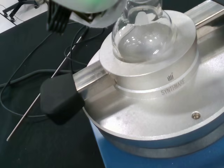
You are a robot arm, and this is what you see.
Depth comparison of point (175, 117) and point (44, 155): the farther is point (44, 155).
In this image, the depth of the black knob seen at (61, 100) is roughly 0.161 m.
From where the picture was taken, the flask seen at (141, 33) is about 0.151 m away.
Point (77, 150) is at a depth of 0.271 m.
